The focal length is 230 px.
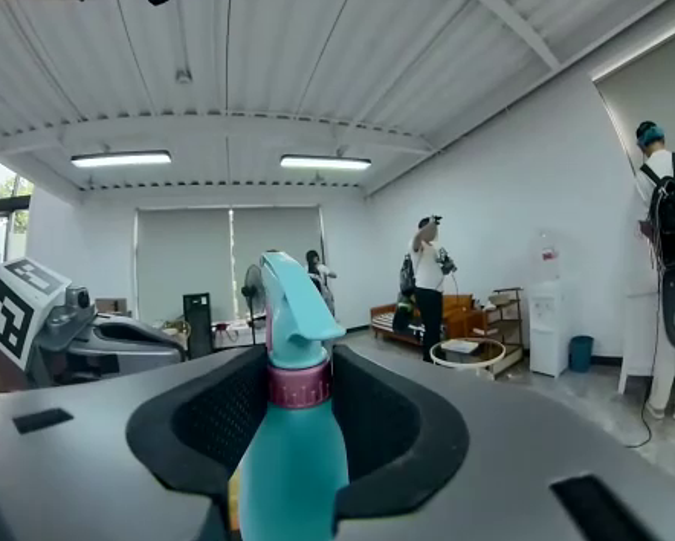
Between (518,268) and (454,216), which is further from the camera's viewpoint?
(454,216)

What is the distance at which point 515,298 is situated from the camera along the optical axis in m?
2.248

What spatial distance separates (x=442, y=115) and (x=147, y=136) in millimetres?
3361

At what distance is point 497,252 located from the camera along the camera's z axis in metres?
2.512

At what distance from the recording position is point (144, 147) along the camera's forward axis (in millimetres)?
1954

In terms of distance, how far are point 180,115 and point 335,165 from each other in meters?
1.826

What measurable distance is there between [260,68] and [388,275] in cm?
389.8

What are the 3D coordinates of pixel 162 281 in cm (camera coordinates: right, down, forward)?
(-292.7, 29.1, 328.7)

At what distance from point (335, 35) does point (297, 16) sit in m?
0.328

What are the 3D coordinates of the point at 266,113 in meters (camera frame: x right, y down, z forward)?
(-0.702, -1.582, 1.929)

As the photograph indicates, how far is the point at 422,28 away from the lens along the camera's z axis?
111.5 cm

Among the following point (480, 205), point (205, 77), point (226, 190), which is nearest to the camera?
point (205, 77)

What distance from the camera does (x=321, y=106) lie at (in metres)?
1.966

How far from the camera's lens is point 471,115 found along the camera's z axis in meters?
2.196

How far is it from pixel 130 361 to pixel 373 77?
2.380m

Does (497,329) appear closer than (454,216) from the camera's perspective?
Yes

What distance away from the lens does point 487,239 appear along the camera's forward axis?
2.596 m

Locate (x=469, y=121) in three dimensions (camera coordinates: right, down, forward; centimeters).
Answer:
(164.1, -169.9, 224.1)

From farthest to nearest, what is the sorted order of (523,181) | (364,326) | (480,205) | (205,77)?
(364,326)
(480,205)
(523,181)
(205,77)

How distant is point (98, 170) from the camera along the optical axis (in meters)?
2.091

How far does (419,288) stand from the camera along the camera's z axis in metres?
2.358

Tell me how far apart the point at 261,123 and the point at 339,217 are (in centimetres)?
264.4

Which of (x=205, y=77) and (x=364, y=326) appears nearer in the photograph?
(x=205, y=77)
